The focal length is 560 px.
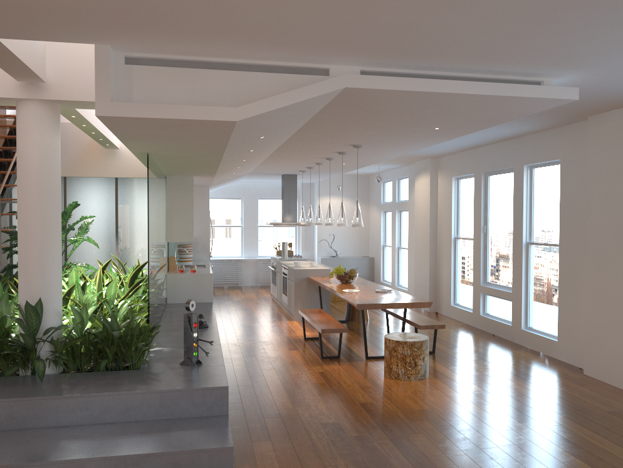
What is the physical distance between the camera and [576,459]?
3.76m

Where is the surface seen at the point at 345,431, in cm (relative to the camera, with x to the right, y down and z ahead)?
(26, 151, 426)

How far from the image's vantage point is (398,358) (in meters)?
5.62

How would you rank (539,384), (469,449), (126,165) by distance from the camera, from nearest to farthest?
(469,449) → (539,384) → (126,165)

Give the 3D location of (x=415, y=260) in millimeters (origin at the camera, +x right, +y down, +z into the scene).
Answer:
(1949, 501, 10433)

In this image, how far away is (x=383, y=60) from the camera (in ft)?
12.4

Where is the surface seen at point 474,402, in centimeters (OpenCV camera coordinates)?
(146, 150, 494)

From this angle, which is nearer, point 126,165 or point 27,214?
point 27,214

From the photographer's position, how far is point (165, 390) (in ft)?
13.4

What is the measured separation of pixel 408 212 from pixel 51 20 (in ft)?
28.8

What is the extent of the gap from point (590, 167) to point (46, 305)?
5.36m

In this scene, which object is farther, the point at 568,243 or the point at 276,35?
the point at 568,243

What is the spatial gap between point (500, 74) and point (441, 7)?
4.89ft

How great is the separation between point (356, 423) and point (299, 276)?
458cm

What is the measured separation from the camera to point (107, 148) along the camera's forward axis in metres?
8.61

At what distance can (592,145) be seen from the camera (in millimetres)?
5733

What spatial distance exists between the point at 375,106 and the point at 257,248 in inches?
377

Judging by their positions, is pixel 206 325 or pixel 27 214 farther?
pixel 206 325

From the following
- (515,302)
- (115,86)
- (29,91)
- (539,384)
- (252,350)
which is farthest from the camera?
(515,302)

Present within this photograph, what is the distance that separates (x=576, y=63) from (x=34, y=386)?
455 centimetres

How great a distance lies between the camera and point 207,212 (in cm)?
1083

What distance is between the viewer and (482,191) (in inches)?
324

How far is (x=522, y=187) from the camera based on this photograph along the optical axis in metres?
7.20
